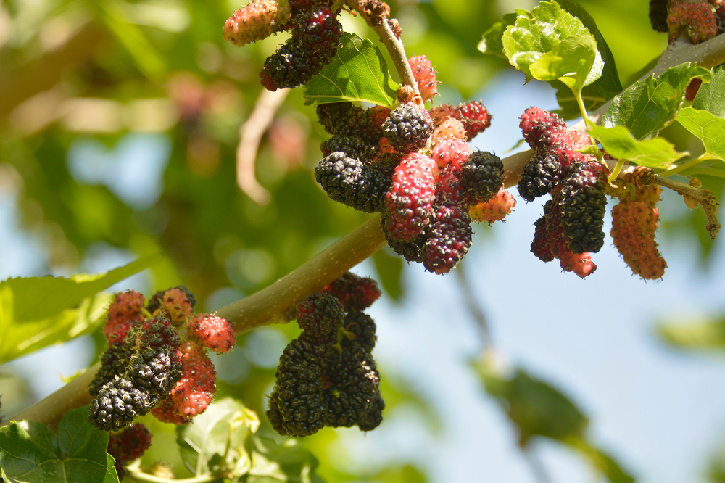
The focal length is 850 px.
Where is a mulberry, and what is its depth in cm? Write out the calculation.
Location: (301, 388)
Edges: (299, 436), (303, 334)
Span in pixels = √((303 - 299)² + (436 - 334)²) = 102 px
Real span ≈ 2.5 cm
Depth = focal length · real span / span in pixels = 850 · 2.5 / 102 = 20.8 cm
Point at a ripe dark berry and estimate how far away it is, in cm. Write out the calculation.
Location: (583, 206)
Edges: (583, 252), (585, 162)
Span in pixels = √((585 - 583)² + (252 - 162)²) = 90 px
Real span ≈ 2.0 cm
Depth = focal length · real span / span in pixels = 850 · 2.0 / 90 = 18.9 cm
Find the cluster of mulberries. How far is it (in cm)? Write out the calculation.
Location: (415, 171)
Edges: (325, 104), (493, 221)
Span in pixels = √((493 - 325)² + (221 - 104)²) = 205 px
Real span ≈ 4.7 cm
Depth = focal length · real span / span in pixels = 850 · 4.7 / 205 = 19.5 cm
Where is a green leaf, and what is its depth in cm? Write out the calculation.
Location: (652, 100)
Edges: (605, 126), (703, 68)
Span in pixels = √((703 - 605)² + (126 - 68)²) = 114 px
Real span ≈ 2.7 cm
Depth = focal length · real span / span in pixels = 850 · 2.7 / 114 = 20.1 cm
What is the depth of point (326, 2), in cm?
19.7
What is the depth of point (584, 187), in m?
0.192
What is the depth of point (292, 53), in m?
0.195
